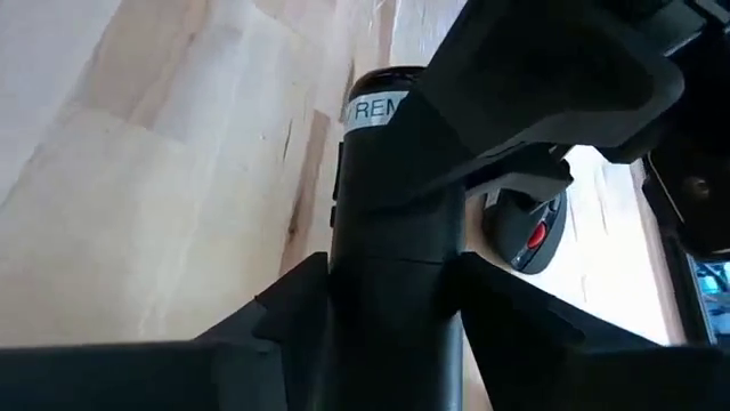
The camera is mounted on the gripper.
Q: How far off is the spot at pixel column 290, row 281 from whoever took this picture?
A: 8.3 centimetres
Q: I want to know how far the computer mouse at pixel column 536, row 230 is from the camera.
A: 23.1 centimetres
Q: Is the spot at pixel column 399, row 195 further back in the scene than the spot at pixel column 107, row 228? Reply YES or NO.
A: NO
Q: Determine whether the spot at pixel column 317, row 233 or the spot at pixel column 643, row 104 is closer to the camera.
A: The spot at pixel column 643, row 104
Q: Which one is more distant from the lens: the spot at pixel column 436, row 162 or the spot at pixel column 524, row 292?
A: The spot at pixel column 436, row 162
